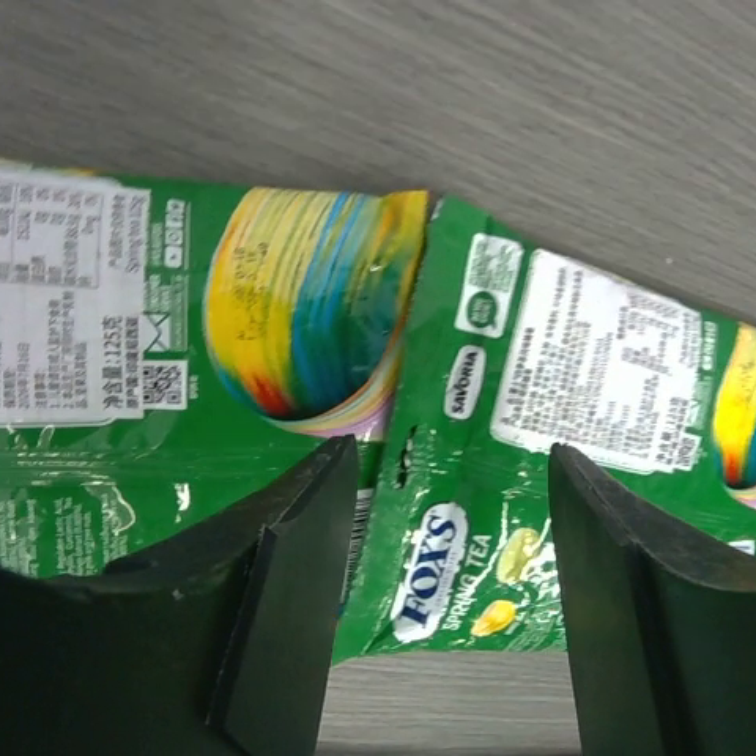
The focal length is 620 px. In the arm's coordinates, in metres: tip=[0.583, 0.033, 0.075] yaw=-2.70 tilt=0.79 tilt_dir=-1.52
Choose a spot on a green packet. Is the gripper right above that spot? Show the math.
Green packet: pixel (537, 350)
Spot straight below the gripper: (418, 427)
Gap right in the image ≈ 0.035 m
Gap up in the image ≈ 0.021 m
Image right, in the arm's axes = (cos(yaw), sin(yaw)) = (cos(-2.70), sin(-2.70)) = (-0.904, -0.427)
Image up, in the arm's axes = (-sin(yaw), cos(yaw)) = (0.427, -0.904)
Move = gap right × image right + gap up × image up = 0.035 × (-0.904, -0.427) + 0.021 × (0.427, -0.904) = (-0.023, -0.034) m
Goal = tip + move = (0.583, 0.033) + (-0.023, -0.034) = (0.560, -0.001) m
Length of the move = √((-0.023)² + (-0.034)²) = 0.041 m
Lined up (within 0.02 m)? 0.041 ≥ 0.02, so no
